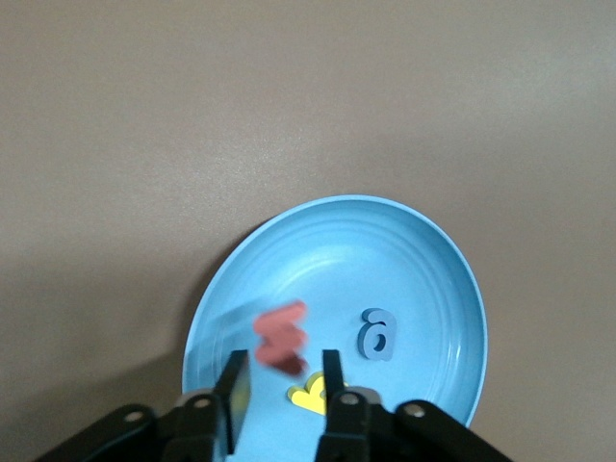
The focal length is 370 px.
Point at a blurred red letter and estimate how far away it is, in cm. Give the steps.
Position in the image: (282, 337)
Edge pixels: (279, 307), (279, 371)
Size in the image = 371 - 307 = 64 px
Real size: about 3.8 cm
Distance from the camera = focal length * real size / size in the image = 370 * 3.8 / 64 = 22.0 cm
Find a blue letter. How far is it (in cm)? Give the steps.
Position in the image: (375, 335)
Edge pixels: (372, 360), (380, 309)
Size in the image = sqrt((380 - 372)^2 + (360 - 309)^2) = 52 px
Real size: about 3.3 cm
Distance from the camera = focal length * real size / size in the image = 370 * 3.3 / 52 = 23.5 cm
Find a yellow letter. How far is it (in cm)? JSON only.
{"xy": [311, 396], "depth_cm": 22.4}
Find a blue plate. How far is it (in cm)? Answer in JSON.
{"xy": [386, 250], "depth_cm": 24.5}
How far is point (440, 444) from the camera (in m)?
0.09
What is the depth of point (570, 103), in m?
0.32
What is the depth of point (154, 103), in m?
0.20
